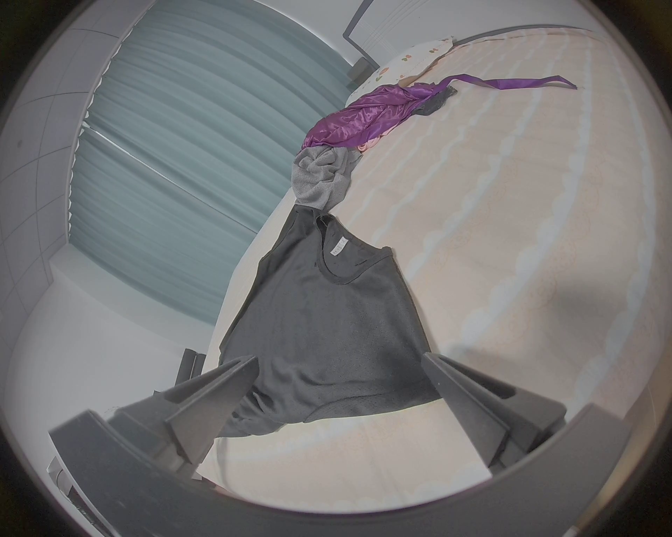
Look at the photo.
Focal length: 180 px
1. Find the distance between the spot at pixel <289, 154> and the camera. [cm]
It's 134.7 cm away.
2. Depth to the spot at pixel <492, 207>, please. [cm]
I'd estimate 12.0 cm.
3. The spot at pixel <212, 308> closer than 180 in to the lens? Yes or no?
Yes
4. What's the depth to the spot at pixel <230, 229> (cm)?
Close to 158.0 cm.
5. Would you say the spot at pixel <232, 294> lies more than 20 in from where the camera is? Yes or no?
Yes
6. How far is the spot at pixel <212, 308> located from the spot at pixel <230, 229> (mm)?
Roughly 1248 mm in a straight line.
